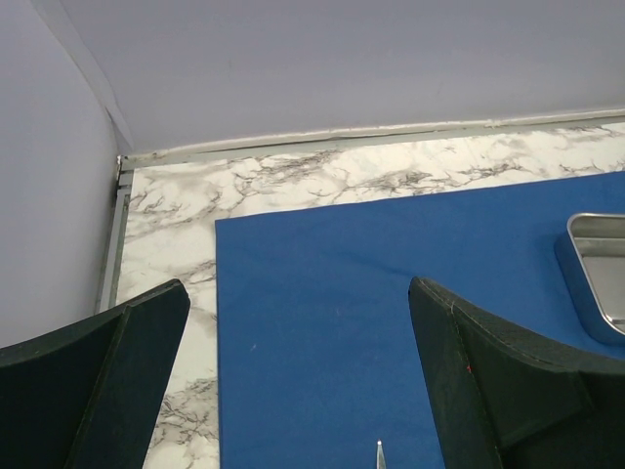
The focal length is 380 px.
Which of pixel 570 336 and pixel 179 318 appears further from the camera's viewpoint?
pixel 570 336

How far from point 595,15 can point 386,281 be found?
0.466 m

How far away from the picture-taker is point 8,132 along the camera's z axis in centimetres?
35.2

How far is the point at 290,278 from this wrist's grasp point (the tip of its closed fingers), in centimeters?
31.7

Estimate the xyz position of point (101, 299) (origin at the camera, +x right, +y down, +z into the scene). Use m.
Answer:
(-0.264, 0.073, 0.467)

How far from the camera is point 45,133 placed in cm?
40.4

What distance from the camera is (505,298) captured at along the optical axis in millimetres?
455

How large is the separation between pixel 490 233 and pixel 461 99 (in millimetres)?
235

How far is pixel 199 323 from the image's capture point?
1.429ft

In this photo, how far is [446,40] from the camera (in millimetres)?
516

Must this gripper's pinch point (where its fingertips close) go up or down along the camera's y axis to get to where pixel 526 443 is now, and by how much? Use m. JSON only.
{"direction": "down", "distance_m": 0.019}

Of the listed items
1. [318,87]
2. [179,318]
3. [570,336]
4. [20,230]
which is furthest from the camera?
[318,87]

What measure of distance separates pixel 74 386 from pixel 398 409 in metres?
0.364

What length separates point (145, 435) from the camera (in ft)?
0.365

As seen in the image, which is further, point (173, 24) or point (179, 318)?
point (173, 24)

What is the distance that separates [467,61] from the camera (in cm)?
54.8

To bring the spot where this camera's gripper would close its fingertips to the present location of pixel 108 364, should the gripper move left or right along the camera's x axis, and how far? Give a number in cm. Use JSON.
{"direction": "left", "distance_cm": 4.3}

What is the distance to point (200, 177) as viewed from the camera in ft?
1.816

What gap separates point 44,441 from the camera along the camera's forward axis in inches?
2.77

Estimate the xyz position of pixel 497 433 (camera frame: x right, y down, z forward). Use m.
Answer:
(0.038, 0.041, 0.080)

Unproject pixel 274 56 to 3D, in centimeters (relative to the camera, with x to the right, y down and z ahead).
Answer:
(-5.4, -24.1, 50.1)

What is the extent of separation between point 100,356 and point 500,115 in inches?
27.40

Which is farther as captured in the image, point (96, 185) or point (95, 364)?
point (96, 185)

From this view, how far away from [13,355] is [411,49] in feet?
1.844

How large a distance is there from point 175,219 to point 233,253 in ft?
0.330

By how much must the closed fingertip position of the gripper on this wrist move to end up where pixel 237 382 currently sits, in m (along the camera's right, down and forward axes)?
(-0.075, 0.131, 0.250)

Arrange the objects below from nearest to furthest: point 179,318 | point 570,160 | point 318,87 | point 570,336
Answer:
point 179,318
point 570,336
point 318,87
point 570,160
